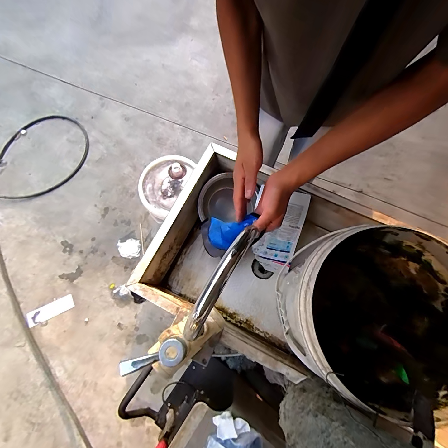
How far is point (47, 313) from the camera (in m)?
1.20
